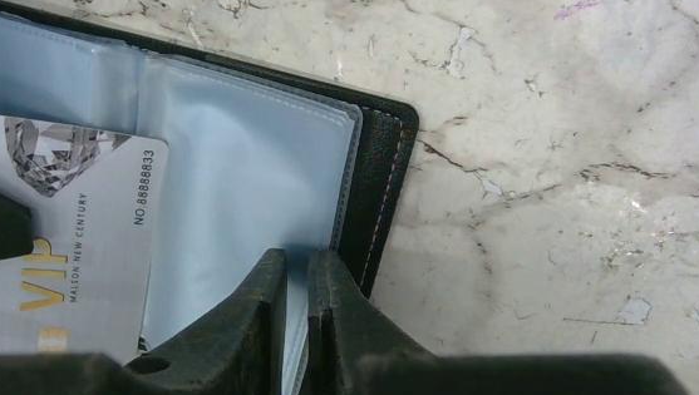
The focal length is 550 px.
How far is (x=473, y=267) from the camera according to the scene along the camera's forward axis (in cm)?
14.7

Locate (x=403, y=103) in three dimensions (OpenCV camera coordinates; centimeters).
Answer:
(1.3, -2.3, 13.6)

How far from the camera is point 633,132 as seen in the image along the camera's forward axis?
127 mm

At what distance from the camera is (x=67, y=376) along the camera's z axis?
0.032 m

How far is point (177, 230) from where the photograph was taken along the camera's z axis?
160 millimetres

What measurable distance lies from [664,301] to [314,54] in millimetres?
108

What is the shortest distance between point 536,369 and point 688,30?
11.3 cm

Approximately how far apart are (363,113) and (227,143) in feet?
0.124

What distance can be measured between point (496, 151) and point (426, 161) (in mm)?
17

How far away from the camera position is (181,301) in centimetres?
16.7

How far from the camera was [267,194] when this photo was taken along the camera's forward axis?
148mm

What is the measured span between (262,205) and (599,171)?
8.5cm

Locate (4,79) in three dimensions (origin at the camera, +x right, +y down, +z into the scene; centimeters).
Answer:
(-9.7, -3.3, 14.8)

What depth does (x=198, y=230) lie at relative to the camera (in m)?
0.157

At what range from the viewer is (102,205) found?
15.4cm

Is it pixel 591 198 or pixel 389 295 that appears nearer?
pixel 591 198

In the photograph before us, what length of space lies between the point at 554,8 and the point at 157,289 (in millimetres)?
136

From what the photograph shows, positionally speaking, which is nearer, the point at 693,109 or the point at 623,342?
the point at 693,109

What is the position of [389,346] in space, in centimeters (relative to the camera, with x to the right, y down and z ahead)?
(0.6, 2.2, 8.2)

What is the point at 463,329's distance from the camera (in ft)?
0.506
